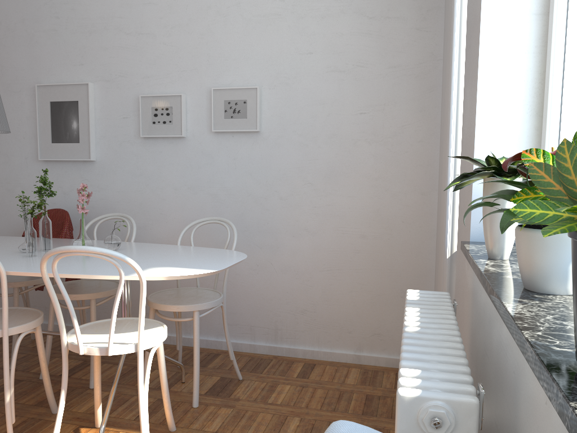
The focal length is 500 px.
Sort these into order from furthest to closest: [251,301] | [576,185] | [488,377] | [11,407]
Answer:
1. [251,301]
2. [11,407]
3. [488,377]
4. [576,185]

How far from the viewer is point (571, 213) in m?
0.55

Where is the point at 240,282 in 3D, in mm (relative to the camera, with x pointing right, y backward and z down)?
(-313, -3290, 378)

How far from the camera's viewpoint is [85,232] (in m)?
2.54

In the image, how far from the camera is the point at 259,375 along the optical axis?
9.60 feet

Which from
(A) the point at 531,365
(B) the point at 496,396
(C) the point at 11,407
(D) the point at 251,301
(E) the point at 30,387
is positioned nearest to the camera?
(A) the point at 531,365

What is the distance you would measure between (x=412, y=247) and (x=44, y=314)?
2.70 meters

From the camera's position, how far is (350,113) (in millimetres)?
3008

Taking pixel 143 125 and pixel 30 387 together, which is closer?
pixel 30 387

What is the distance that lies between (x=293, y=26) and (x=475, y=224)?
1823mm

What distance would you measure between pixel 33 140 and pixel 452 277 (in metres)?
3.11

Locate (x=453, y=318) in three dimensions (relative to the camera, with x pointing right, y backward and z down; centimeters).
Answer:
(47, -142, 27)

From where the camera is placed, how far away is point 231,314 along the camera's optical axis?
333cm

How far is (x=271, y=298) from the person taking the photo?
325 cm

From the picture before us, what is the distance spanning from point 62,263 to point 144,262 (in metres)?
0.35

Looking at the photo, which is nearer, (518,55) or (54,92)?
(518,55)

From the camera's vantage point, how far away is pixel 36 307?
372cm

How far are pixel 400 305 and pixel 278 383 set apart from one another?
2.87 feet

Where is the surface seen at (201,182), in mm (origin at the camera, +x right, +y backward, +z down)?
(-573, -3291, -282)

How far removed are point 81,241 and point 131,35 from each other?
1.56 metres

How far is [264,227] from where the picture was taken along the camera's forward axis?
126 inches

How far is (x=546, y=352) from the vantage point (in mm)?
691

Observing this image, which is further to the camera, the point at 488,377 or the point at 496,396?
the point at 488,377
